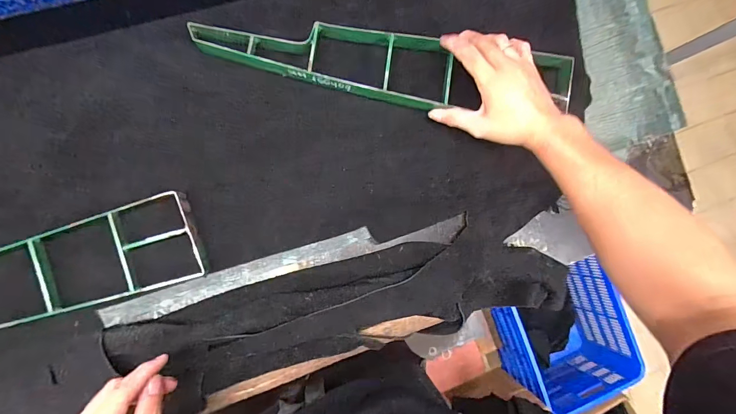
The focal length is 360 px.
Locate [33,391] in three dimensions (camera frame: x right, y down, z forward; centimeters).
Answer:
(-37.8, 20.8, 40.2)

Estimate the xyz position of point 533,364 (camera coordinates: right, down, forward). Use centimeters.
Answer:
(58.9, 56.2, 126.8)

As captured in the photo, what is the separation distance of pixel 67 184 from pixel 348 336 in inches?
14.92

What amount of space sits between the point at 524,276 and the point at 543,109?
20.6cm

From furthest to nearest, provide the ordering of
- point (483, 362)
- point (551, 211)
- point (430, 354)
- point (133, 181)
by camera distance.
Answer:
point (483, 362) > point (430, 354) > point (551, 211) > point (133, 181)

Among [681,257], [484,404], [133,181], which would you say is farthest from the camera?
[484,404]

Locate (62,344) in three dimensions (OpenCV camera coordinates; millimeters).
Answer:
(-350, 157, 407)

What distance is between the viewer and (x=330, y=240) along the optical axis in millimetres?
465

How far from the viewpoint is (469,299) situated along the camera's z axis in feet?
1.544

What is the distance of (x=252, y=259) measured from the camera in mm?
448

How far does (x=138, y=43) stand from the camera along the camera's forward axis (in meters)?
0.416

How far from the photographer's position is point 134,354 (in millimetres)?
421

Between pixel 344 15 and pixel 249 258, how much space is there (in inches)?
13.33

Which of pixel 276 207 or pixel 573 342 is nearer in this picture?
pixel 276 207

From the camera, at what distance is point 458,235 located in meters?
0.499

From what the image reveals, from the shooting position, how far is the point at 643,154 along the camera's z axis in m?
0.555

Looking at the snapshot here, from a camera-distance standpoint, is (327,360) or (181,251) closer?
(181,251)

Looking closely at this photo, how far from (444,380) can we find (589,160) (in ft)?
4.490

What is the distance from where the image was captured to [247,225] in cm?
45.5

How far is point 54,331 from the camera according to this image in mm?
404

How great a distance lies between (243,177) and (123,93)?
0.545ft

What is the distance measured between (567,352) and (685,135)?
5.088 ft

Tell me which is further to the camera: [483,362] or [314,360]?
[483,362]
